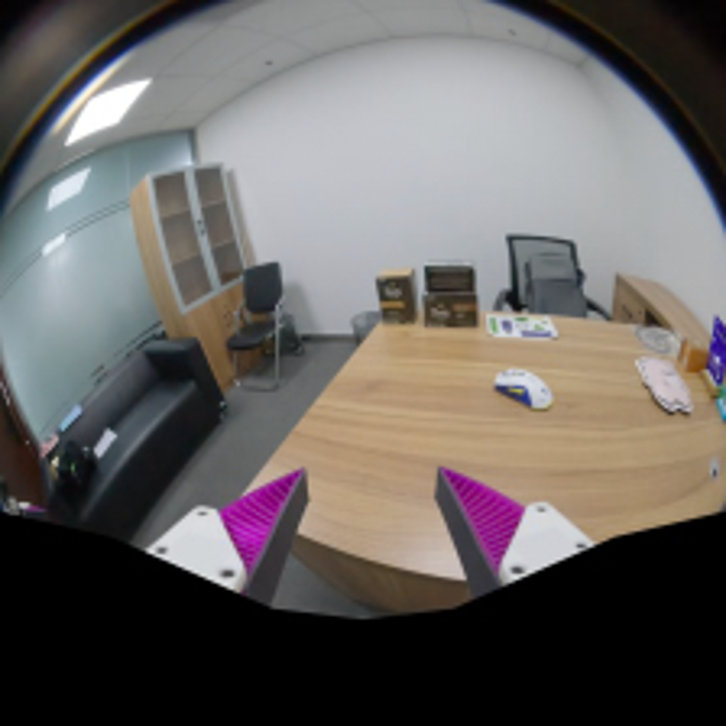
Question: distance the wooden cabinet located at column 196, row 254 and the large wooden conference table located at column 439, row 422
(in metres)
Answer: 2.09 meters.

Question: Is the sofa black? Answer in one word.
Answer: Yes

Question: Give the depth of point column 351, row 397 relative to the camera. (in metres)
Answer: 0.57 meters.

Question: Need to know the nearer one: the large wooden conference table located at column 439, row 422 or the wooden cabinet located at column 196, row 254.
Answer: The large wooden conference table.

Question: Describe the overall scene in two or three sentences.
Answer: This is a wide-angle view of an office, with a big wooden desk holding a few small items, including dark boxes and a white and blue object. A black sofa, a tall cabinet with glass doors and a dark chair stand on the left, and a mesh-backed chair sits behind the desk. Two gripper fingers reach in from the bottom of the view.

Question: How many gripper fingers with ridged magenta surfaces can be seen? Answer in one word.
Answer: Two

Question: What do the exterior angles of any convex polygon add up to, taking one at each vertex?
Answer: They always add up to 360 degrees.

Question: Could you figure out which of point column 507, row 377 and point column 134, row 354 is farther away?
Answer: Point column 134, row 354.

